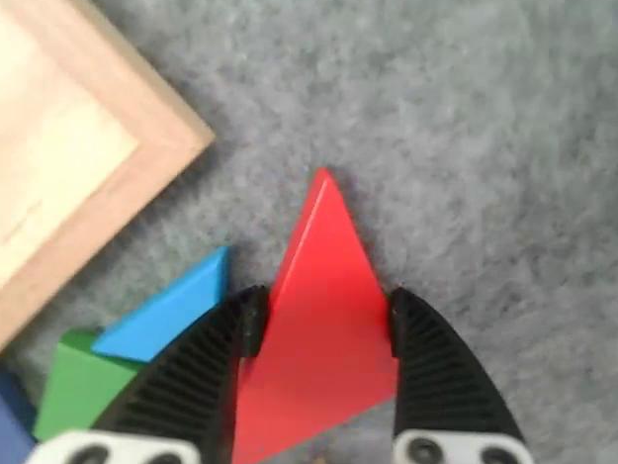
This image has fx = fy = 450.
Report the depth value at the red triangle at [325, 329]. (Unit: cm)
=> ~11.5 cm
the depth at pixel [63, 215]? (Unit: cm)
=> ~10.7 cm
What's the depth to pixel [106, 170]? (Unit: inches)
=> ~4.0 in
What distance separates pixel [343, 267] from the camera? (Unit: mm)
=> ~107 mm
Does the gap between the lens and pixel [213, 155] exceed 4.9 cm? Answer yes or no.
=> yes
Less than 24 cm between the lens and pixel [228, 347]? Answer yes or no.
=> yes
